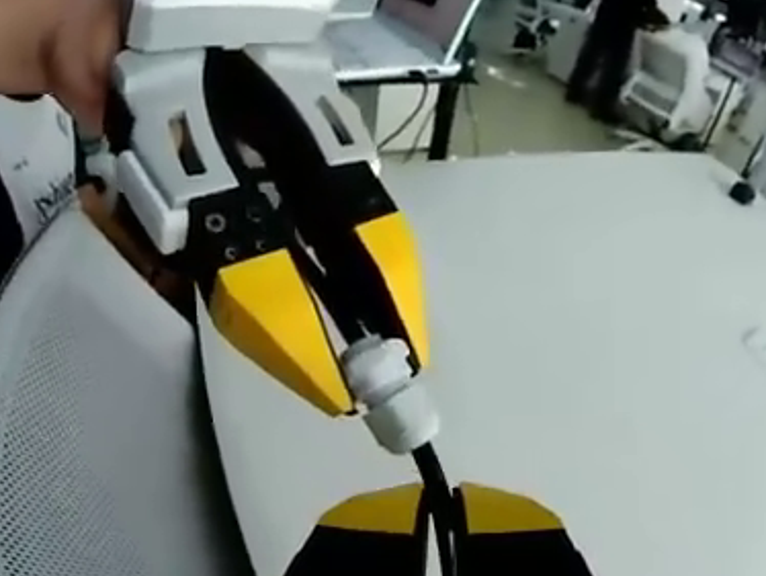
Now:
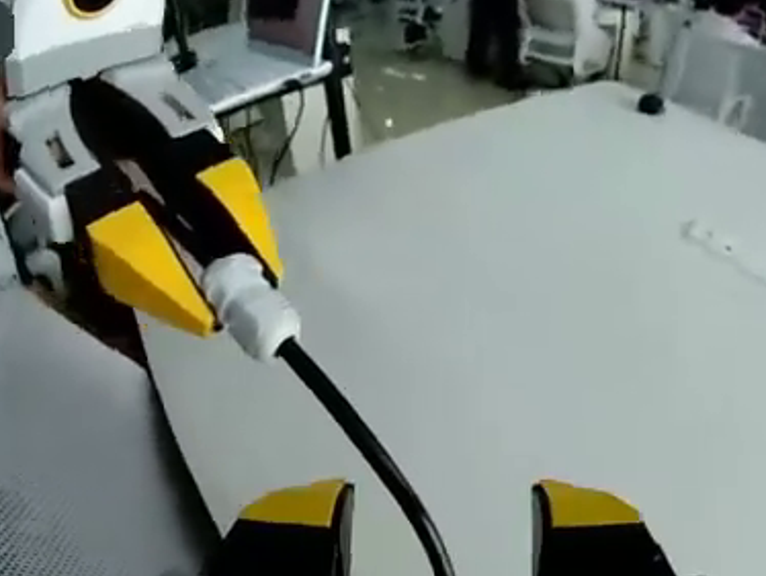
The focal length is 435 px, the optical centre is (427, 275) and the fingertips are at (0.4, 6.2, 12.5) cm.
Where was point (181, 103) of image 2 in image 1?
[339, 117]
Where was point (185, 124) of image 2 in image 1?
[343, 149]
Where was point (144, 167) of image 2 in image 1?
[286, 194]
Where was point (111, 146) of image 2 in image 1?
[248, 147]
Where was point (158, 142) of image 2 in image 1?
[310, 166]
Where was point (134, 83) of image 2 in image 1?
[286, 72]
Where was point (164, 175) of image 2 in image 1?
[314, 215]
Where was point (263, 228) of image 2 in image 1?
[415, 307]
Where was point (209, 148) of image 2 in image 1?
[368, 189]
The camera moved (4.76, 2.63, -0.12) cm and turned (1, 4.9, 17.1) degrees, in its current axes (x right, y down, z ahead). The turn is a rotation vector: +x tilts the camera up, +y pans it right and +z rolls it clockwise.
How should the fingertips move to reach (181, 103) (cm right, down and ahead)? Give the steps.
In image 1: (339, 117)
Lens distortion: too large to triangulate
Estimated depth ~ 14.7 cm
Right of the camera ~ -10.1 cm
Down from the camera ~ -7.0 cm
From the fingertips = (right, down, depth) - fingertips = (-10.1, -7.0, 14.7) - (0.4, 6.2, 12.5) = (-10.5, -13.2, 2.2) cm
Is that point where the fingertips would close? no
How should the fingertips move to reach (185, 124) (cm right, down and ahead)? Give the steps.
In image 1: (343, 149)
Lens distortion: too large to triangulate
Estimated depth ~ 14.2 cm
Right of the camera ~ -9.4 cm
Down from the camera ~ -5.9 cm
From the fingertips = (right, down, depth) - fingertips = (-9.4, -5.9, 14.2) - (0.4, 6.2, 12.5) = (-9.8, -12.1, 1.7) cm
Is that point where the fingertips would close? no
